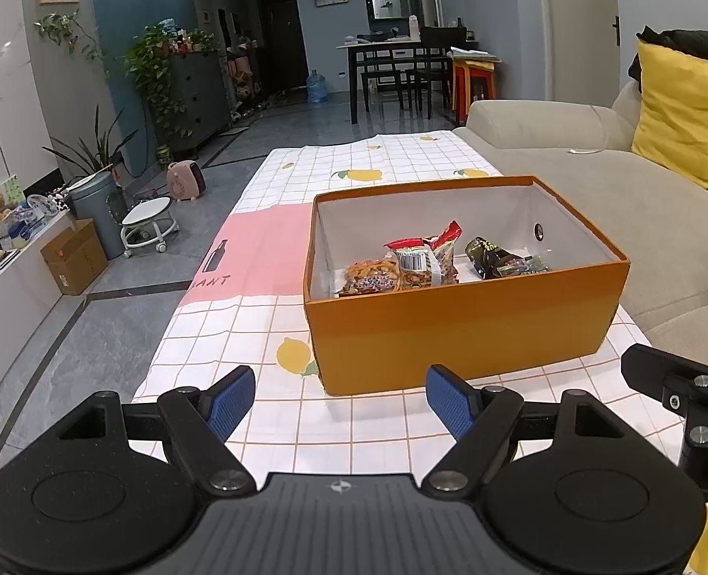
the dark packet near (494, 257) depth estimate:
43.8 cm
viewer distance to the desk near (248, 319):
43.7 cm
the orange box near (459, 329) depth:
28.9 cm
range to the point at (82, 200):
132.6 cm
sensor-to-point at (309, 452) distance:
28.9 cm
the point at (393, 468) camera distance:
27.1 cm
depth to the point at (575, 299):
28.0 cm
